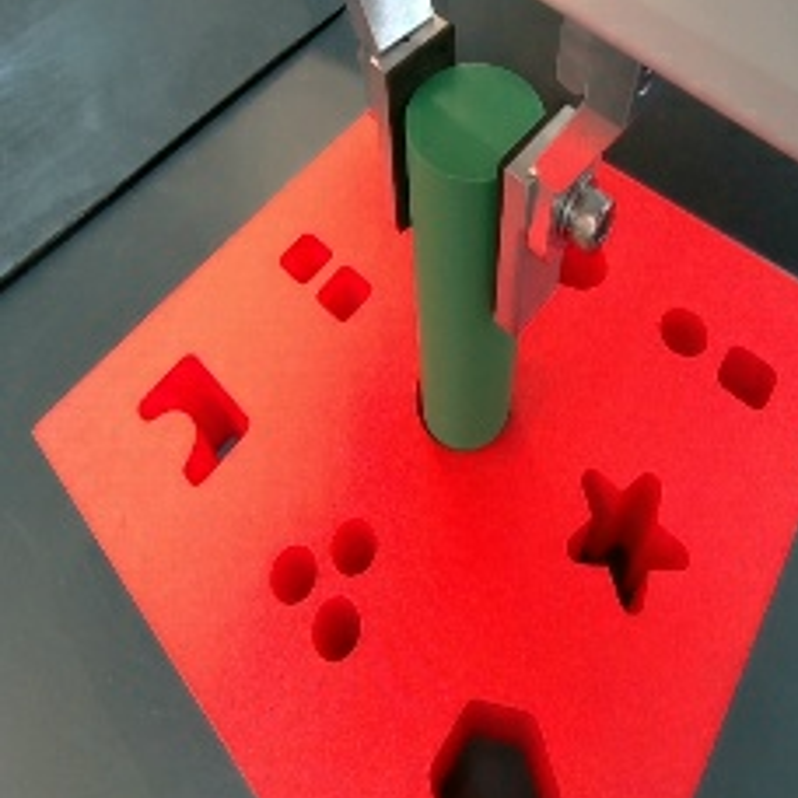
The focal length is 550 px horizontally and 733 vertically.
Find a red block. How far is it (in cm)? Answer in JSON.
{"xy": [351, 600], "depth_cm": 16.9}
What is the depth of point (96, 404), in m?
0.20
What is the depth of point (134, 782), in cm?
19.4
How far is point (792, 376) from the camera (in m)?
0.20
